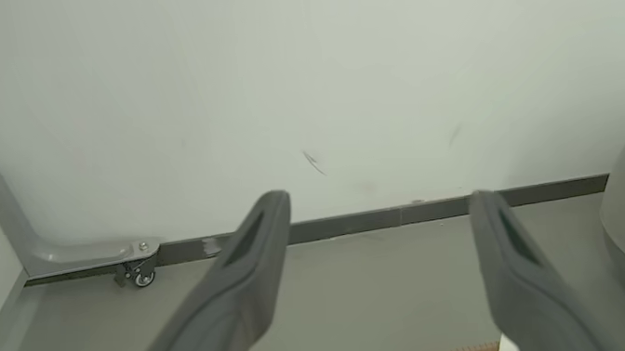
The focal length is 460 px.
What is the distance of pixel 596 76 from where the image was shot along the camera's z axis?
78.3cm

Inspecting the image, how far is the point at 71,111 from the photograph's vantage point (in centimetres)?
74.5

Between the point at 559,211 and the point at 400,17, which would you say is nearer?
the point at 400,17

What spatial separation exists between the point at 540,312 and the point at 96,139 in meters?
0.80

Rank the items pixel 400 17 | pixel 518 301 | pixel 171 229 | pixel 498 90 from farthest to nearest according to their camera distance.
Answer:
1. pixel 171 229
2. pixel 498 90
3. pixel 400 17
4. pixel 518 301

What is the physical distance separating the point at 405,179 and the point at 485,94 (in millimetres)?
222

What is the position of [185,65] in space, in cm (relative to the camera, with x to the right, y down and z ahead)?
(-19.0, -16.8, 72.1)

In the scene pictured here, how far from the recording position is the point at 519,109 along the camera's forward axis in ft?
2.65

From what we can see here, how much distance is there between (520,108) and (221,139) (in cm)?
54.2

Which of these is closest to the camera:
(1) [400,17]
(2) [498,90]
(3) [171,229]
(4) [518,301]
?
(4) [518,301]

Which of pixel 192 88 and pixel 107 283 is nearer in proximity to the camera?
pixel 192 88

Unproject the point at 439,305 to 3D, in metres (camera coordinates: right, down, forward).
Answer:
(0.209, 0.214, 0.744)

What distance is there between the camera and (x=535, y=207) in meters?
0.91

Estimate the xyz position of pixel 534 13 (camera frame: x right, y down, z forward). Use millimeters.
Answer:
(374, -275, 710)

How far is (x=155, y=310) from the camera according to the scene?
2.674 feet

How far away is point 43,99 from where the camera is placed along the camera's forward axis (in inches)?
28.83

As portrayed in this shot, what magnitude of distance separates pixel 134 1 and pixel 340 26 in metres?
0.29

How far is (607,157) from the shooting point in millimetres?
887

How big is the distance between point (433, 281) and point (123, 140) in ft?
1.84

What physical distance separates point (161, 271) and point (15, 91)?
0.38 meters

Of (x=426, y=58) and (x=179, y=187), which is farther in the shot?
(x=179, y=187)

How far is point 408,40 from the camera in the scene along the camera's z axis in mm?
723

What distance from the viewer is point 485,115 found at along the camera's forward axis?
0.81 m
